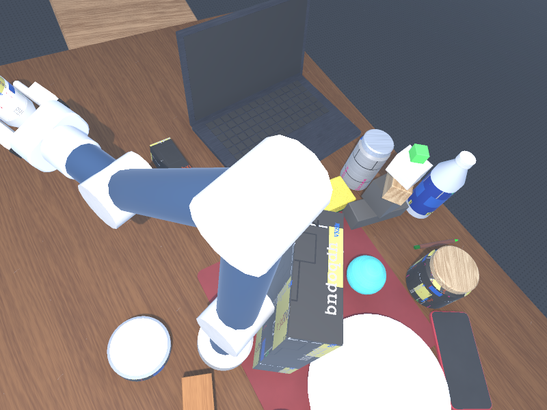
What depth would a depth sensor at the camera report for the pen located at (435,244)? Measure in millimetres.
757 millimetres
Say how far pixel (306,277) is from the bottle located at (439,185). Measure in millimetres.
403 millimetres
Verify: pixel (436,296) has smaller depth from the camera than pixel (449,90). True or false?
True
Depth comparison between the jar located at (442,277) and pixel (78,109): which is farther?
Pixel (78,109)
